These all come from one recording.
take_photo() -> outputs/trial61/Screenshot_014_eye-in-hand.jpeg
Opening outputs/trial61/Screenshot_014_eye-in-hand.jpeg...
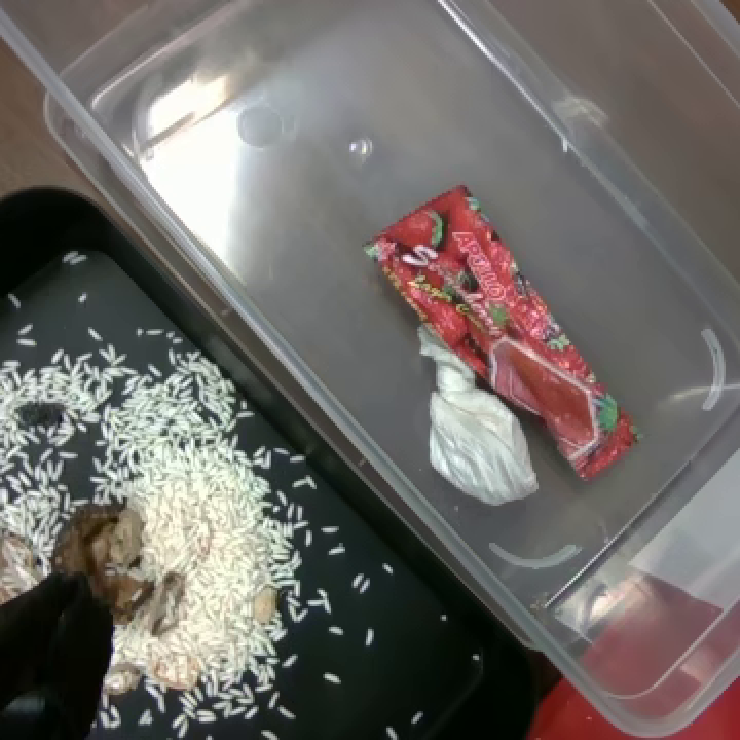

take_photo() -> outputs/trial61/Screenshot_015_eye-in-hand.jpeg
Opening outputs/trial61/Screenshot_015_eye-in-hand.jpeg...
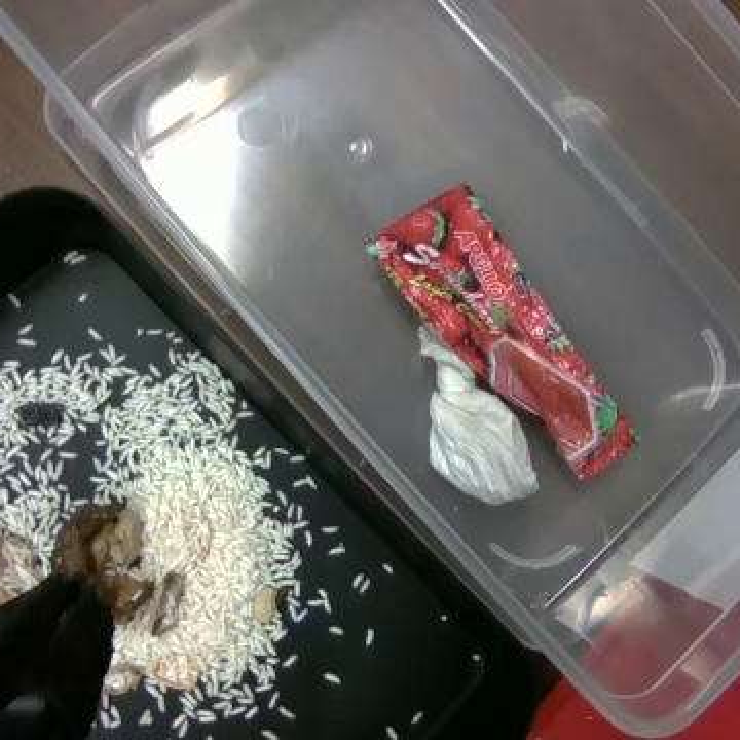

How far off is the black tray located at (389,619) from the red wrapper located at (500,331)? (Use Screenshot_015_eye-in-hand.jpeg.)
0.127m.

